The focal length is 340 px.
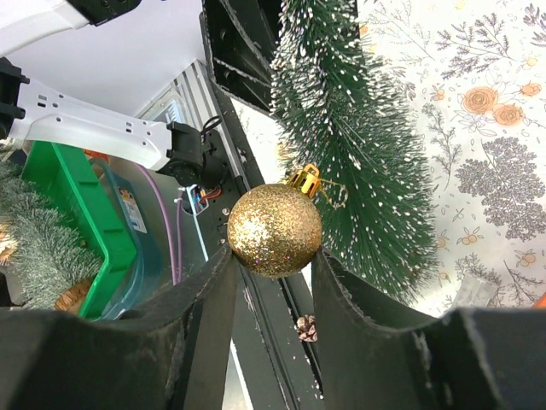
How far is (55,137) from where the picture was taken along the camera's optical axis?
1.388 ft

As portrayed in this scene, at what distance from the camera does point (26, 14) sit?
0.263 metres

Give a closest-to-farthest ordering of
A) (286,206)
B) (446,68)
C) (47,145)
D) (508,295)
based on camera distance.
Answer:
(286,206), (508,295), (446,68), (47,145)

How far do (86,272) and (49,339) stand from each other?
2.194 feet

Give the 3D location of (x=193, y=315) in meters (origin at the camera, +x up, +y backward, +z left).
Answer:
(-0.023, -0.073, 0.018)

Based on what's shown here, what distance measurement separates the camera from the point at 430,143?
46.3cm

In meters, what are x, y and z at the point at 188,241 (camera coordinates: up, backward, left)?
(-0.064, -0.660, 0.174)

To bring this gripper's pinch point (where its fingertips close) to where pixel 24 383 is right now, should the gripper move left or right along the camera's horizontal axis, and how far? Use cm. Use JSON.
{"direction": "left", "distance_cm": 2.0}

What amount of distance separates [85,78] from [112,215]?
1.104ft

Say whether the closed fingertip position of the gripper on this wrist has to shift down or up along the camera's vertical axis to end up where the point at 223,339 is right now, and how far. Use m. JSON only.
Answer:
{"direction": "down", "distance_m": 0.021}

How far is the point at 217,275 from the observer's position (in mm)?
103

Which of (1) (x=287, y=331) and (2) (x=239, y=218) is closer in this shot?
(2) (x=239, y=218)

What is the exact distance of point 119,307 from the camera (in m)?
0.622

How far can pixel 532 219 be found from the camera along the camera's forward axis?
386 mm

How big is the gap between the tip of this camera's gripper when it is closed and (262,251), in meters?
0.031

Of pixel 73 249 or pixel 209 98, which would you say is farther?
pixel 209 98

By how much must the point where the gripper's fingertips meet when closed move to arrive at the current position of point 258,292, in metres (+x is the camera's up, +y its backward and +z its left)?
(-0.119, -0.405, 0.027)

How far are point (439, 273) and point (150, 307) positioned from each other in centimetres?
42.4

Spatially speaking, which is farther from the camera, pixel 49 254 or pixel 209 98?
pixel 209 98

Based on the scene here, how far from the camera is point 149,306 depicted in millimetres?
79

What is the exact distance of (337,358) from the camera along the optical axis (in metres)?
0.080

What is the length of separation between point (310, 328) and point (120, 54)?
66.7 cm

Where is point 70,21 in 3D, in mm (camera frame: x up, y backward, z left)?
(153, -271, 169)

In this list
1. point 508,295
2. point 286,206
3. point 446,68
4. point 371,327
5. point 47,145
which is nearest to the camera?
point 371,327

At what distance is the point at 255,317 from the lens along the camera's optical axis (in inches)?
21.41

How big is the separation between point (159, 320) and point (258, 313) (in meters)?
0.500

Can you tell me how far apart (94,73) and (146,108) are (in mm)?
141
